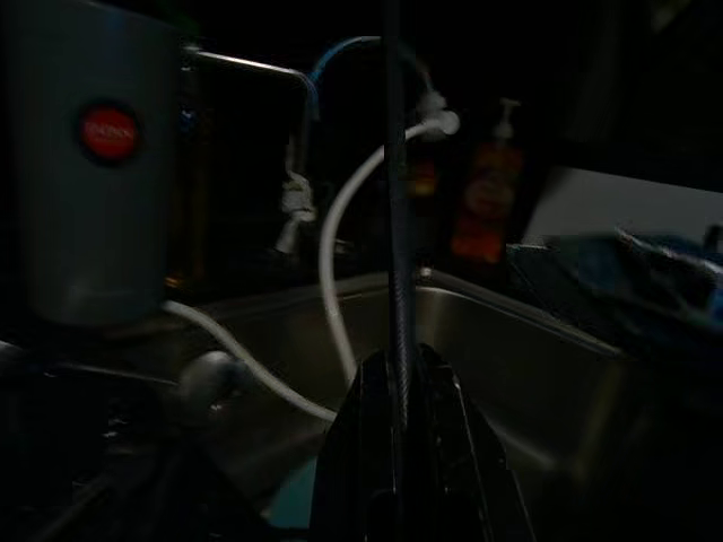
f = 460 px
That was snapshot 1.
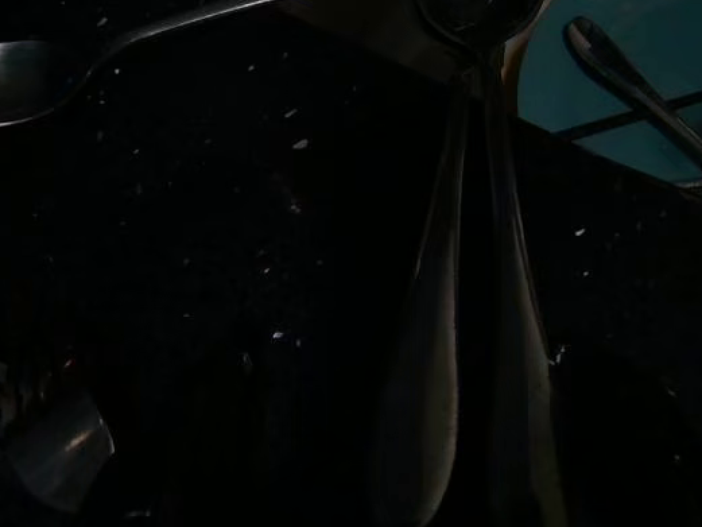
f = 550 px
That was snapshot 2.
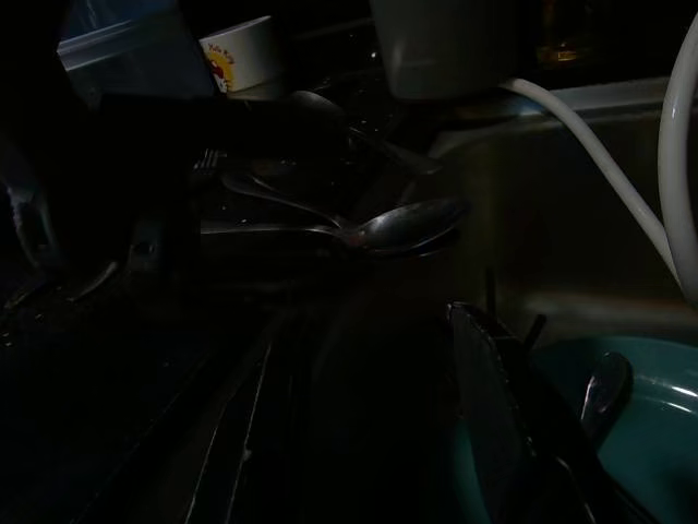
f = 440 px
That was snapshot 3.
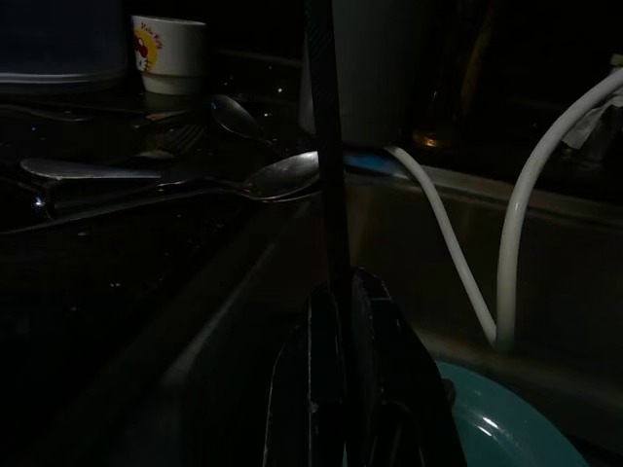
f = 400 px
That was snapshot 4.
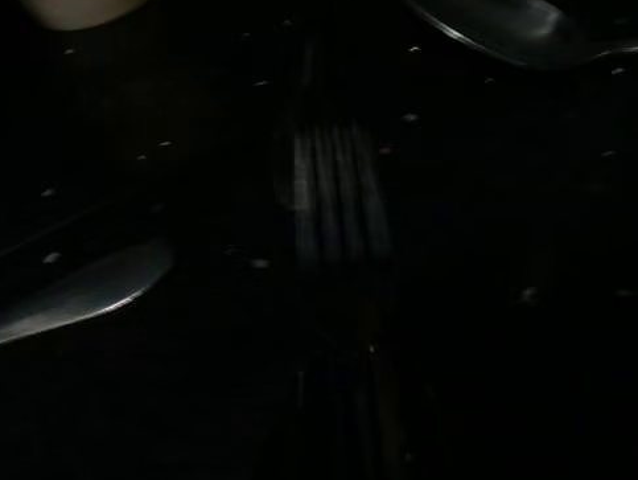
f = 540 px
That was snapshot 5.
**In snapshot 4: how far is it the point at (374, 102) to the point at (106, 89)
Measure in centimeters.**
Around 31 cm.

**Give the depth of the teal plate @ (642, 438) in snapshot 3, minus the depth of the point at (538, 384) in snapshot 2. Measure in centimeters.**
15 cm.

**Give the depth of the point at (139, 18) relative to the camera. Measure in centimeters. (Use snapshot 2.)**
Around 19 cm.

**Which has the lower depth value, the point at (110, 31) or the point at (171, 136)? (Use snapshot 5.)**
The point at (171, 136).

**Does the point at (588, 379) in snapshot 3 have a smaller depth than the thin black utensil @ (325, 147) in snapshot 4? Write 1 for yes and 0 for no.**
0

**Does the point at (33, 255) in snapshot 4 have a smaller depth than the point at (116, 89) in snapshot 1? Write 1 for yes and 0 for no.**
1

